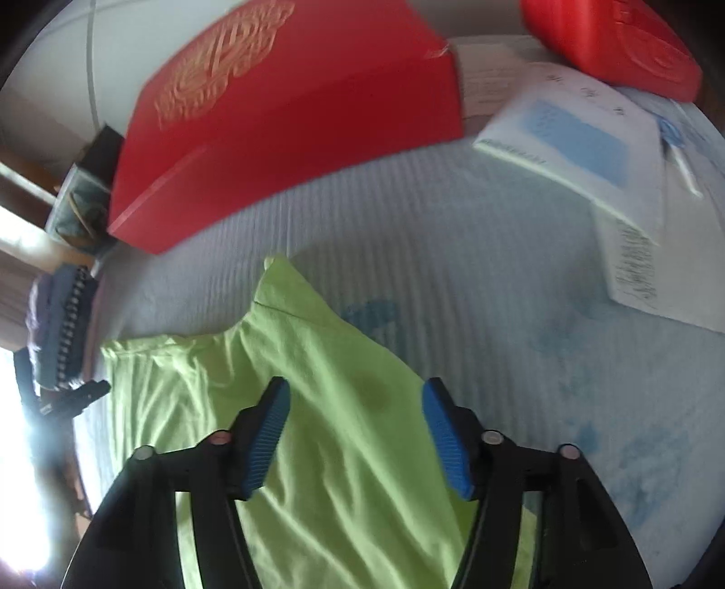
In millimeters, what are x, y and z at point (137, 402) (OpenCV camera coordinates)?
(-260, 111, 239)

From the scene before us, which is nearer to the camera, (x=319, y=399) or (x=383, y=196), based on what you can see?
(x=319, y=399)

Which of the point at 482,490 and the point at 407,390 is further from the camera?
the point at 407,390

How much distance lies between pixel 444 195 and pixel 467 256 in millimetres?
47

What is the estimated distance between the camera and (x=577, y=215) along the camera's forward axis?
132 millimetres

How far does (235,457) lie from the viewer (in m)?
0.07

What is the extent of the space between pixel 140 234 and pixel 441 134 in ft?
1.05

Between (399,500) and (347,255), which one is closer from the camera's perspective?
(399,500)

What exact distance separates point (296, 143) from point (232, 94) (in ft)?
0.22

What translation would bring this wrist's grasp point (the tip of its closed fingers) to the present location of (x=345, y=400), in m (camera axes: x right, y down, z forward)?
(-0.008, 0.013, 0.014)

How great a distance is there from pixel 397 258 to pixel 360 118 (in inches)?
4.23

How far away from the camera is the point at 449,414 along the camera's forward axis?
87 mm

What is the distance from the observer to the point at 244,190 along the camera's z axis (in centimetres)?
22.3

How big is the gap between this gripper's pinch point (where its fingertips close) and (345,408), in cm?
2.3

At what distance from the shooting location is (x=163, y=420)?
20.9 cm

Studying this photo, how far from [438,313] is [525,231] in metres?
0.08

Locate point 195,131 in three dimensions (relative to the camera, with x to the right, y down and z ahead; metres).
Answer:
(-0.127, -0.138, 0.159)

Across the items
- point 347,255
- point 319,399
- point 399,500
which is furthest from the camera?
point 347,255

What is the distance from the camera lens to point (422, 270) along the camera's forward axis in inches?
6.39

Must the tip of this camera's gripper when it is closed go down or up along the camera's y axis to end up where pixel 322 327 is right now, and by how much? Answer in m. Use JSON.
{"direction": "up", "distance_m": 0.026}

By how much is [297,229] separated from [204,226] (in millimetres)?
132

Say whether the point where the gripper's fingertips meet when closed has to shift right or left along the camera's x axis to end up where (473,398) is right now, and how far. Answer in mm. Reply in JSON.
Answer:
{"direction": "right", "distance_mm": 59}

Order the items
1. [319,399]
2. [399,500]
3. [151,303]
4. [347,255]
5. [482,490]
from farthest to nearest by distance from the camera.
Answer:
[151,303], [347,255], [319,399], [399,500], [482,490]

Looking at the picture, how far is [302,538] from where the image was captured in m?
0.13

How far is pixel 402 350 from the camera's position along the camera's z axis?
0.15 m

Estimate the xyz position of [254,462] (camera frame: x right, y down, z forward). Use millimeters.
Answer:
(-31, 46, 70)

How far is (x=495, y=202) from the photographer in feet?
0.51
